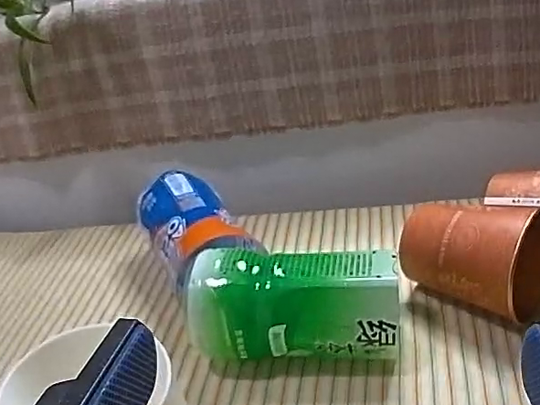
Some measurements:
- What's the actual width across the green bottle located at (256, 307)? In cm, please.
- Around 5.6 cm.
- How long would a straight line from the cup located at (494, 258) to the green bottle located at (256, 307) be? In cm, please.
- Around 13.2 cm.
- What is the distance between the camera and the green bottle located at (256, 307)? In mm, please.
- Around 289 mm.
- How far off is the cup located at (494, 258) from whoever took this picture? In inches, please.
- Around 11.8 in.
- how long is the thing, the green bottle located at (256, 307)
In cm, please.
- Around 11.4 cm.
